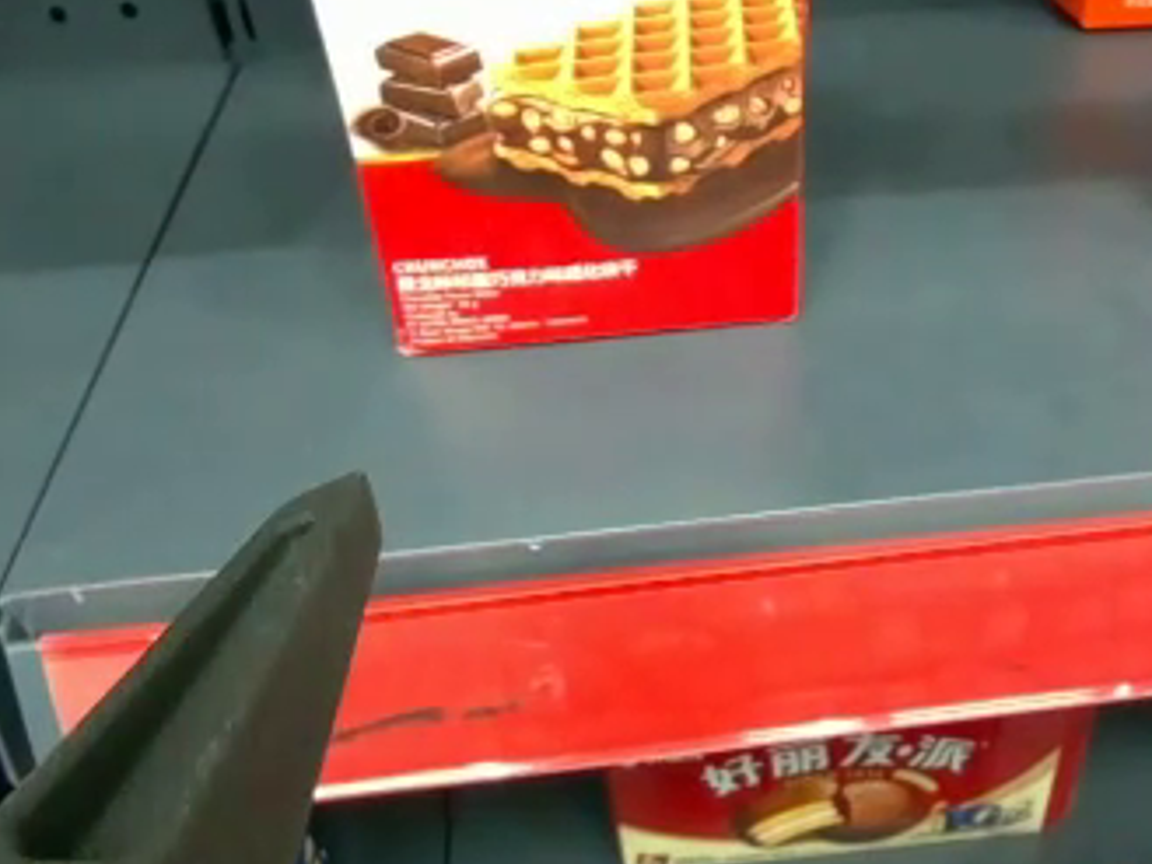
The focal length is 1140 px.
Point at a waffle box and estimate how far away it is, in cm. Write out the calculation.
Location: (565, 57)
Opposite edges: (348, 138), (800, 138)
Apparent span = 800 - 348 = 452 px
True span ~ 10.4 cm
Depth = focal length * true span / apparent span = 1140 * 10.4 / 452 = 26.2 cm
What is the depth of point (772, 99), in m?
0.266
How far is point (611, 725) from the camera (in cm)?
24.5
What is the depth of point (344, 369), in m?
0.281
